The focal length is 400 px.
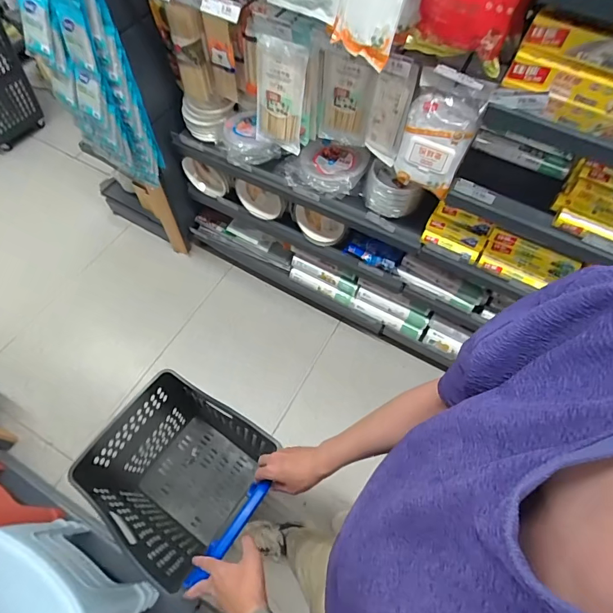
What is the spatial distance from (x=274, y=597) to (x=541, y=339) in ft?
4.209

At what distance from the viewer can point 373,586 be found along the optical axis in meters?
0.378

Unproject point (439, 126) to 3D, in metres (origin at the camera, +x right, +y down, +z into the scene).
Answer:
(0.311, -0.422, 0.935)

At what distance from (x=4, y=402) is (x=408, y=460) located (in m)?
1.796

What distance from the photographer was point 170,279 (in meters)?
2.015

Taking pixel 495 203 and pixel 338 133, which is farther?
pixel 338 133

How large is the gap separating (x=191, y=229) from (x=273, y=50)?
3.370ft

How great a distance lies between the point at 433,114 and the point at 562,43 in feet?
0.882

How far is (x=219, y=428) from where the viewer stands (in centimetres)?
150.2

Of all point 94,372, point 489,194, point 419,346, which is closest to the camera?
point 489,194

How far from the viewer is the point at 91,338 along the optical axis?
1.867 metres

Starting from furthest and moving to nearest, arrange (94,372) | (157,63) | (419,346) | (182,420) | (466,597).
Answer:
(94,372)
(419,346)
(182,420)
(157,63)
(466,597)

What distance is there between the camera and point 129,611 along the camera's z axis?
107.1 centimetres

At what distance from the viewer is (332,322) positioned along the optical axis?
187.0 centimetres

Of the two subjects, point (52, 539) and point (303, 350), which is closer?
point (52, 539)

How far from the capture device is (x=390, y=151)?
1.121 meters

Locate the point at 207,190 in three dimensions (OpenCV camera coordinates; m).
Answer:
(-0.424, -0.499, 1.719)

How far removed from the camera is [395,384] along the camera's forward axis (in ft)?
5.544

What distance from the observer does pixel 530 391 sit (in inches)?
12.35

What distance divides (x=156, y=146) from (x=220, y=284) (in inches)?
26.72

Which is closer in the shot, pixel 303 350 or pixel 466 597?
pixel 466 597

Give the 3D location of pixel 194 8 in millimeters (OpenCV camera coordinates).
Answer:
(-288, -765, 1027)

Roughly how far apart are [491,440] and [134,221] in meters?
2.114
